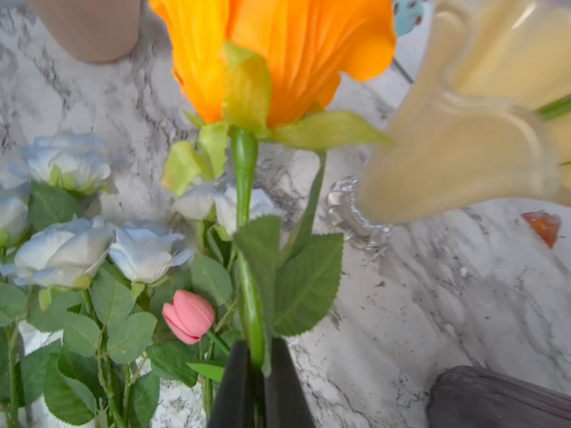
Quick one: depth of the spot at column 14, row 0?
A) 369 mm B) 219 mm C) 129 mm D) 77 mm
A

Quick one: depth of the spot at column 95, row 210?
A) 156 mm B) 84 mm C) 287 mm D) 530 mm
C

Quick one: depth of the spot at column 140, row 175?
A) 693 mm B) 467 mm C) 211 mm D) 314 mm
D

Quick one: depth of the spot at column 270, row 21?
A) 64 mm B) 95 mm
A

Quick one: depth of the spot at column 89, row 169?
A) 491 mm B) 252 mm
B

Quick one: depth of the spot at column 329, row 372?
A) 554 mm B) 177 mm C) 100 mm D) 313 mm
D

